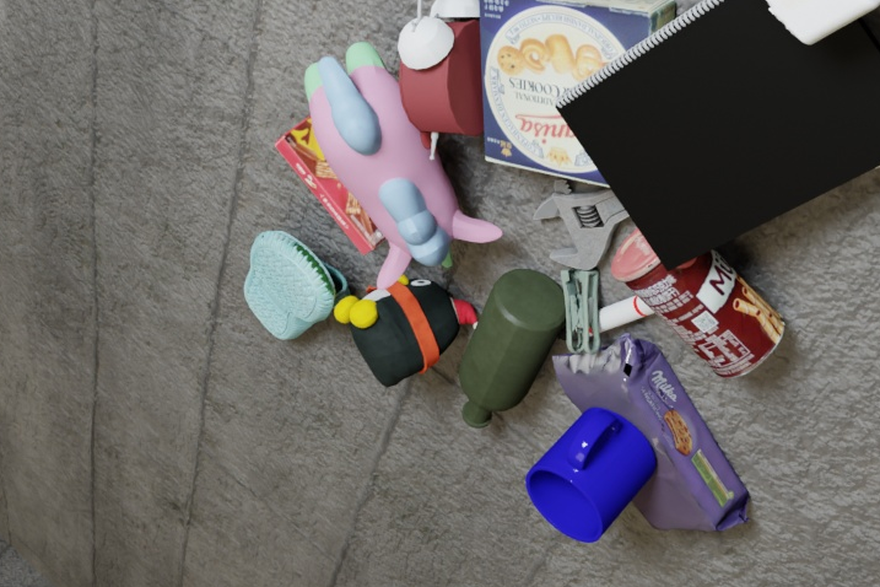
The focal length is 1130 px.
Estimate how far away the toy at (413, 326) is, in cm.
111.5
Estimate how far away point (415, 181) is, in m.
0.896
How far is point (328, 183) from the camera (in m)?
1.040
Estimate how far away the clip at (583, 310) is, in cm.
98.9
